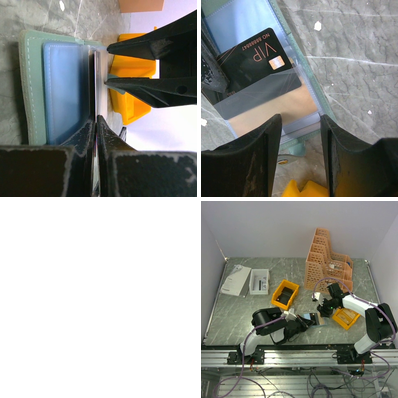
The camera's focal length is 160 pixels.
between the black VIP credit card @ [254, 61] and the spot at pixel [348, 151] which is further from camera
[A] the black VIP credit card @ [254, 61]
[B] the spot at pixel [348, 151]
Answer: A
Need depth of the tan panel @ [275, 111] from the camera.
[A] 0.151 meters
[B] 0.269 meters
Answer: A
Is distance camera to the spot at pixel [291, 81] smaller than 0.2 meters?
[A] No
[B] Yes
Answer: B
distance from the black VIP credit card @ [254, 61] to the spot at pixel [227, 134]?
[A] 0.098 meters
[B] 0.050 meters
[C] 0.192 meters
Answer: A
